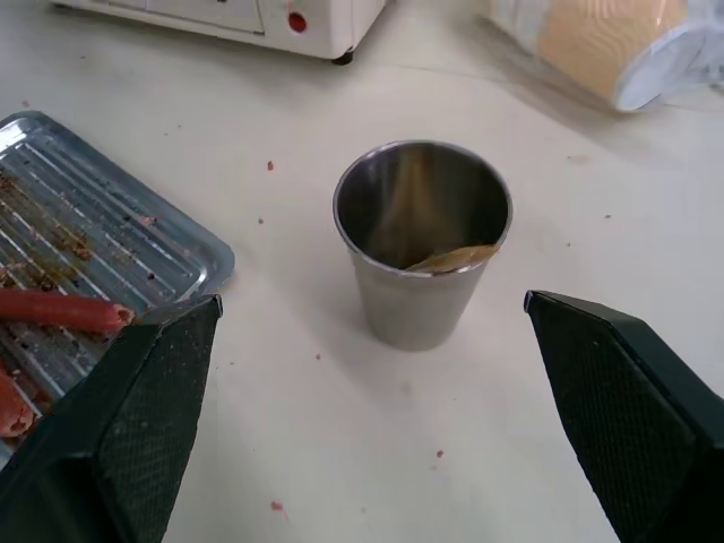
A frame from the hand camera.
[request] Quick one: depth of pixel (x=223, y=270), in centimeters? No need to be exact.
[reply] 25 cm or so.
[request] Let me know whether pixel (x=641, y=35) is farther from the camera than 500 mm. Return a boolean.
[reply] False
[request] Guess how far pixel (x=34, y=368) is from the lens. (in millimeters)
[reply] Maybe 231 mm.
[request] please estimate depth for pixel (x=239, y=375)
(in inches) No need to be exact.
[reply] About 9 in from the camera.
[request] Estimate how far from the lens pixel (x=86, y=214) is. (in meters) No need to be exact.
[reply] Roughly 0.28 m.
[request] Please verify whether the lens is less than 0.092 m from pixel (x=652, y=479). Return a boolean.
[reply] True
